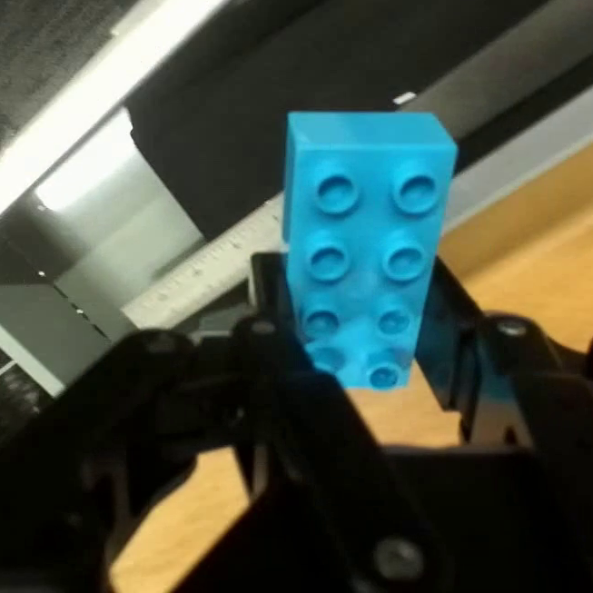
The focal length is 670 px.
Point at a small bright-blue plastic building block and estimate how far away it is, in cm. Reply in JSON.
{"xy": [369, 230], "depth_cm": 14.4}
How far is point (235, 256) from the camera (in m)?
0.326
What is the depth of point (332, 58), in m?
0.270
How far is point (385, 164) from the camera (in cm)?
13.7
